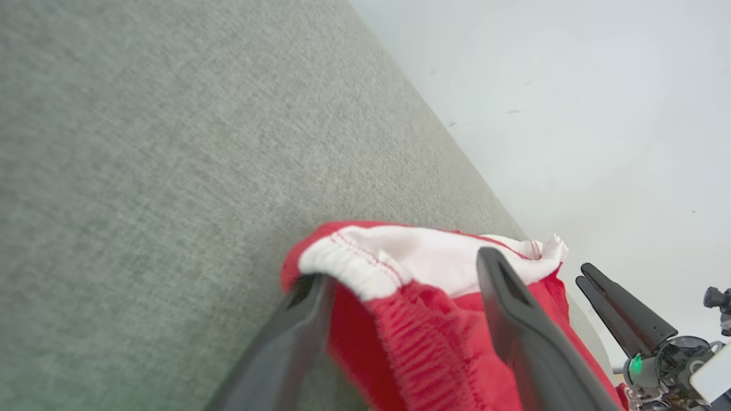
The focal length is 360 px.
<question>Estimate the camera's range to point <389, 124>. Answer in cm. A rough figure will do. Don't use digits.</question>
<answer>sixteen centimetres</answer>
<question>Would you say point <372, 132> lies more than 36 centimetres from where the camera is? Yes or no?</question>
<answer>no</answer>
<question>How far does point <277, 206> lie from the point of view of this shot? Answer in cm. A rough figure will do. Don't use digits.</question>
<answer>eleven centimetres</answer>
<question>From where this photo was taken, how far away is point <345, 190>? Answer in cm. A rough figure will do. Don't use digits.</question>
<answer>thirteen centimetres</answer>
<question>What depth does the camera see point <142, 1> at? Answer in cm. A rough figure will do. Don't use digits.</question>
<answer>ten centimetres</answer>
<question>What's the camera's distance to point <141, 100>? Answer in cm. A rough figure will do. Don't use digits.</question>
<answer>nine centimetres</answer>
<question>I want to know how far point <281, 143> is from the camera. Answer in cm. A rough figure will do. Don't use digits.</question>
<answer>eleven centimetres</answer>
